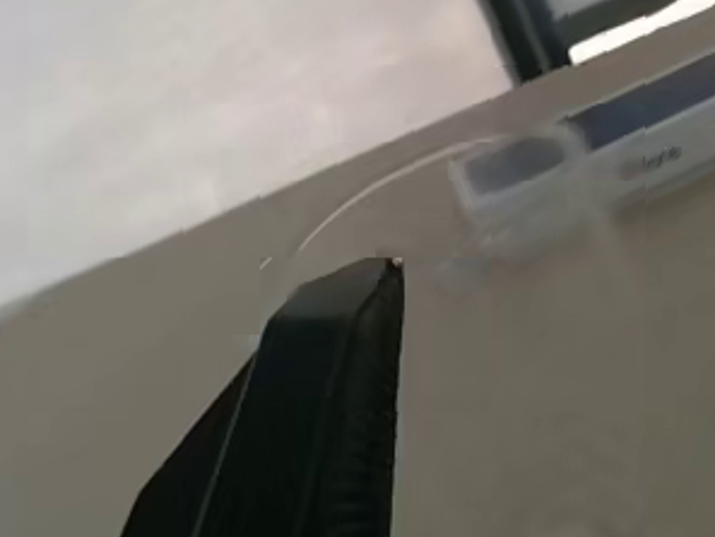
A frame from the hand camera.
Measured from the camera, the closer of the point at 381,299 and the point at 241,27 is the point at 381,299.
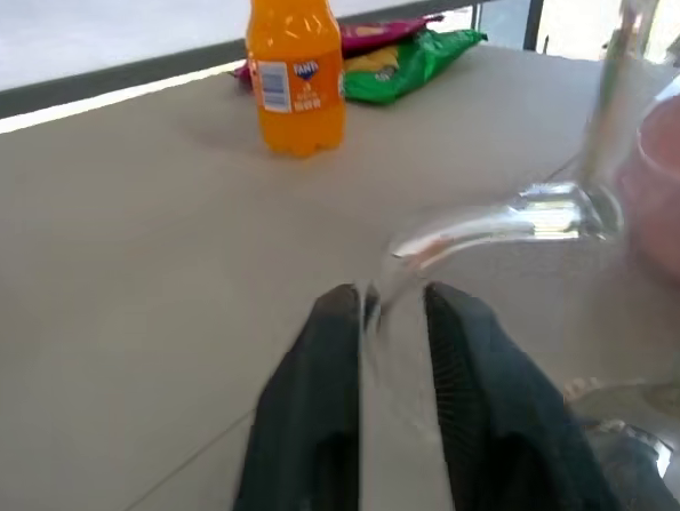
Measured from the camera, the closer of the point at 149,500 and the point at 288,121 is the point at 149,500.
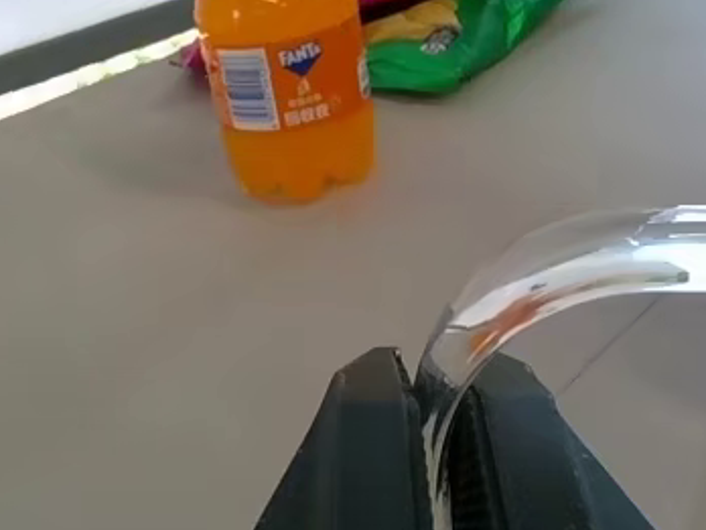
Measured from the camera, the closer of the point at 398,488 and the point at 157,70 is the point at 398,488.
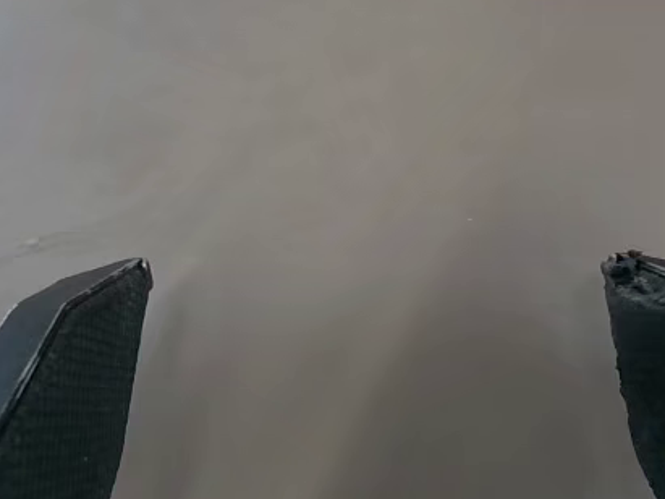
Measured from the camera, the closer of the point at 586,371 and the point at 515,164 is the point at 586,371.
